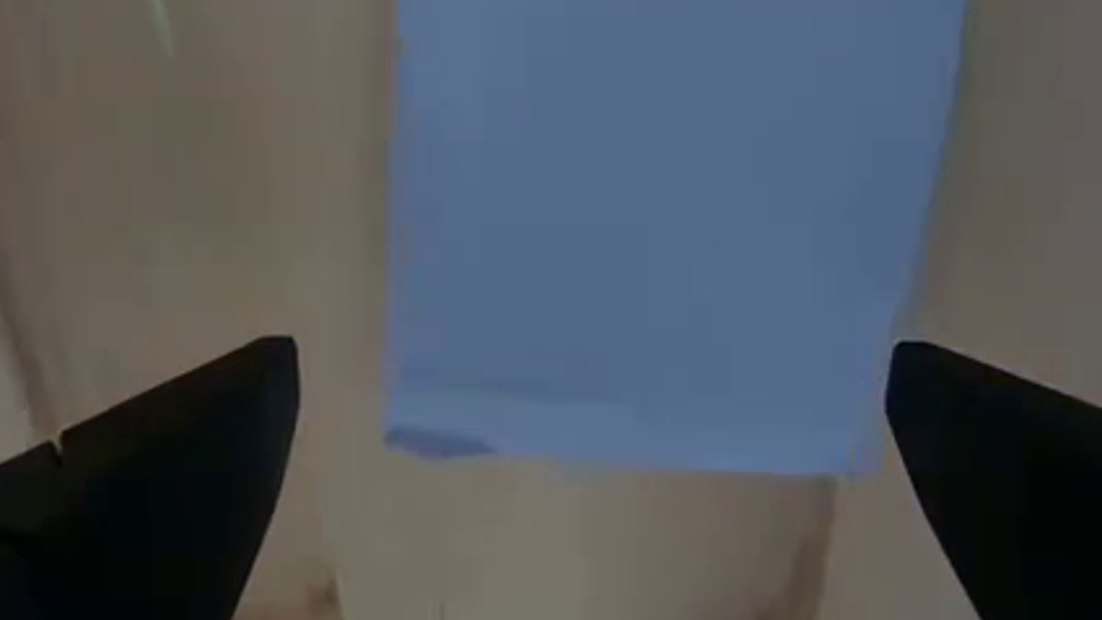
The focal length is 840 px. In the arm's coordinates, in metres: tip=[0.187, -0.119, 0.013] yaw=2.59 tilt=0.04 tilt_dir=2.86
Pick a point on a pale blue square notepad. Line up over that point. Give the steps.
Pale blue square notepad: at (667, 193)
Going straight down, the gripper lands at: (587, 306)
Gap right in the picture ~ 0.012 m
Gap up in the picture ~ 0.019 m
Picture right, in the arm's axes = (cos(yaw), sin(yaw)) = (cos(2.59), sin(2.59)) = (-0.852, 0.524)
Picture up, in the arm's axes = (-sin(yaw), cos(yaw)) = (-0.524, -0.852)
Move = gap right * picture right + gap up * picture up = 0.012 * (-0.852, 0.524) + 0.019 * (-0.524, -0.852) = (-0.020, -0.010) m
Goal = tip + move = (0.187, -0.119) + (-0.020, -0.010) = (0.167, -0.129) m
Distance to move = sqrt((-0.020)**2 + (-0.010)**2) = 0.022 m
Lined up to begin with (within 0.02 m)? 0.022 >= 0.02, so no
